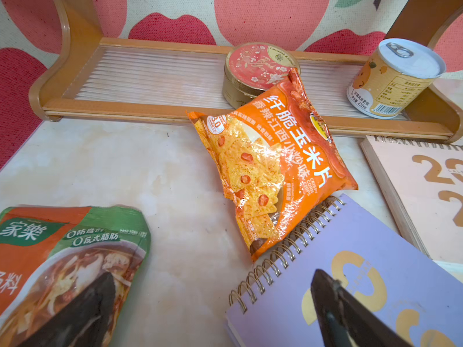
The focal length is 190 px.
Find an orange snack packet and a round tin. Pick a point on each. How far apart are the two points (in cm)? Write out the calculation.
Orange snack packet: pixel (270, 145), depth ≈ 15.9 cm
Round tin: pixel (403, 66), depth ≈ 22.5 cm
Offset across the image ≈ 19.8 cm
Depth offset = 22.5 - 15.9 = 6.6 cm
Distance = √(offset across the image² + depth offset²) = √(19.8² + 6.6²) = 20.9 cm
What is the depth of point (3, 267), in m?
0.129
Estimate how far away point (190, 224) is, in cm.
17.2
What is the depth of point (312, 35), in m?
0.348
